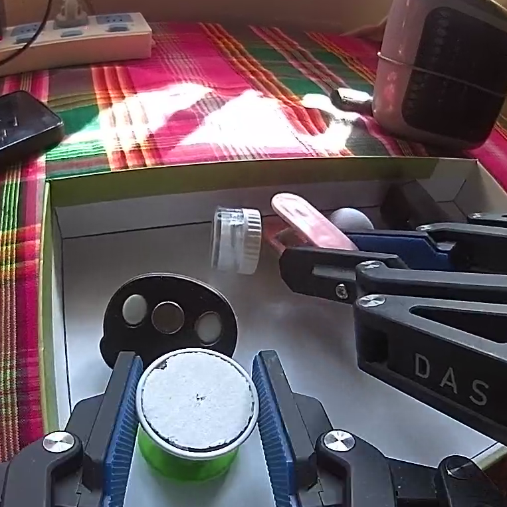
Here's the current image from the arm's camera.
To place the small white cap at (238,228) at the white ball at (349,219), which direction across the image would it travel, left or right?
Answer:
right
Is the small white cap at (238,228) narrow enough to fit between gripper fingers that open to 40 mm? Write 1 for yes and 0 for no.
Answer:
1
